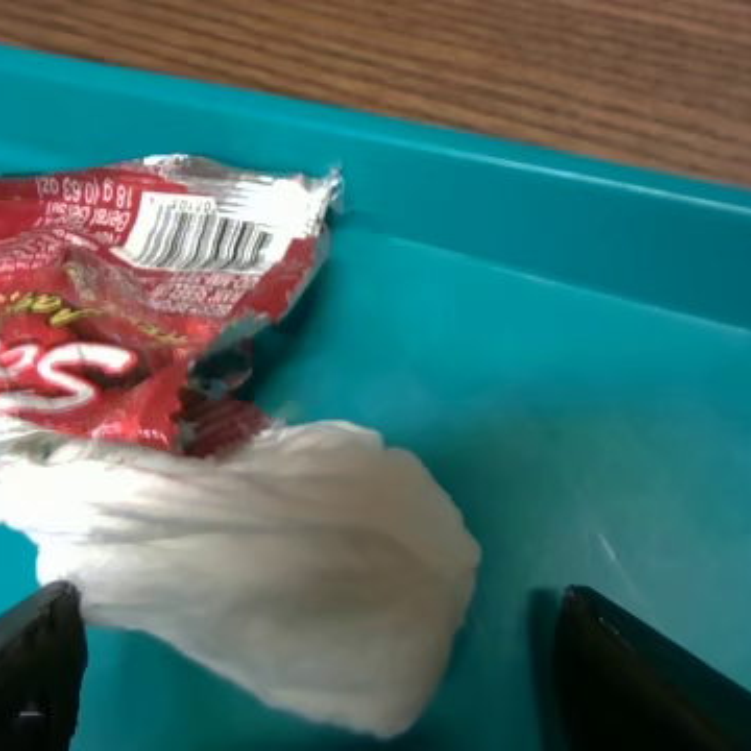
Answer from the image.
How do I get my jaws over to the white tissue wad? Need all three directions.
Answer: Head 0.4 cm left, 1.0 cm up and 0.2 cm forward.
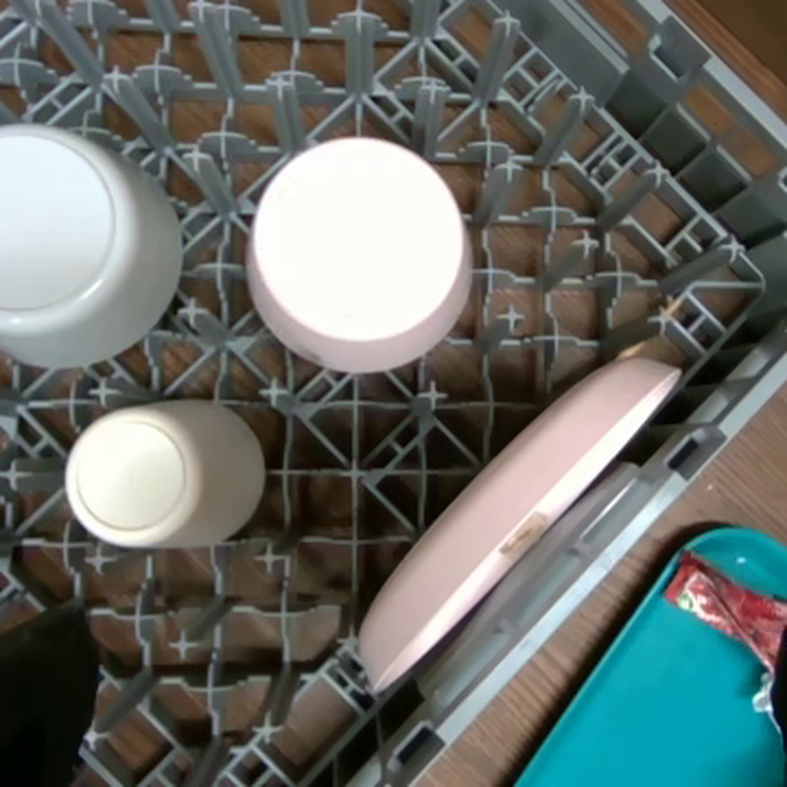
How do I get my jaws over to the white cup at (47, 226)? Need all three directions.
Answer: Head 17.4 cm left, 0.2 cm up and 24.3 cm forward.
